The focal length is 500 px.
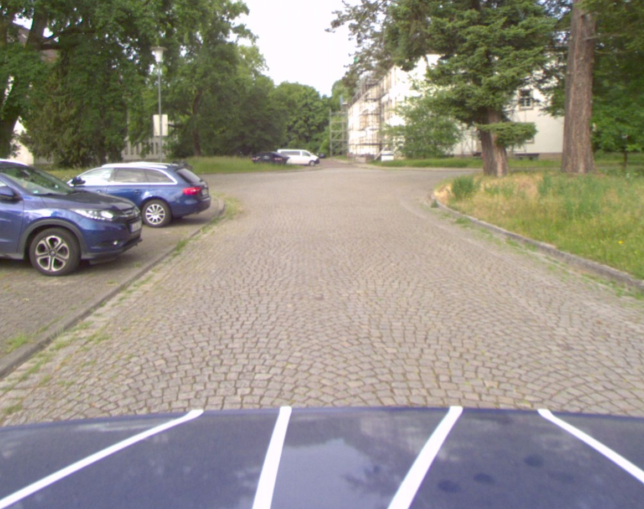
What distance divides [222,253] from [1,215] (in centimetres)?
352

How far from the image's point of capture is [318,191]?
20893 mm

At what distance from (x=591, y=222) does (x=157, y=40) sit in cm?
2566

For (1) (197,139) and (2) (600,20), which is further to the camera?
(1) (197,139)

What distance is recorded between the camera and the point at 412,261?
7984 mm

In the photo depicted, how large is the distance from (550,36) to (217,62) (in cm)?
4922

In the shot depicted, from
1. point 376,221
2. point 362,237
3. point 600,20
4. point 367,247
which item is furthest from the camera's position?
point 600,20

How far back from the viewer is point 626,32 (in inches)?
610

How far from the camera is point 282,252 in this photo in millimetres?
8701

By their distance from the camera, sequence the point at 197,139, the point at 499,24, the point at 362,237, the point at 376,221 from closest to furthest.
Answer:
1. the point at 362,237
2. the point at 376,221
3. the point at 499,24
4. the point at 197,139

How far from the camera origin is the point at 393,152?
52.9m

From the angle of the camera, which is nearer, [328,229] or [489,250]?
[489,250]

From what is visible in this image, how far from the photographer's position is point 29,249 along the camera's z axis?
658 centimetres

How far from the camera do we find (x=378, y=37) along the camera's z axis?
69.0ft

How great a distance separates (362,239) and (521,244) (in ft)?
9.16

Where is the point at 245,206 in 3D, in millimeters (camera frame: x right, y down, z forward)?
(-2561, -1582, 16438)

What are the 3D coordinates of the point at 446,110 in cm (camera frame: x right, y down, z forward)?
(479, -557, 1914)

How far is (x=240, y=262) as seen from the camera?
800cm

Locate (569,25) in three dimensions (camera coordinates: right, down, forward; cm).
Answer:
(942, -870, 1858)

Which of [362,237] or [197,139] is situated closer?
[362,237]

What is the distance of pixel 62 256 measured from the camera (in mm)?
6537

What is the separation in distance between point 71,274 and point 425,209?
10666 millimetres

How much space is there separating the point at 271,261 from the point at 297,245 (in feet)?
4.63
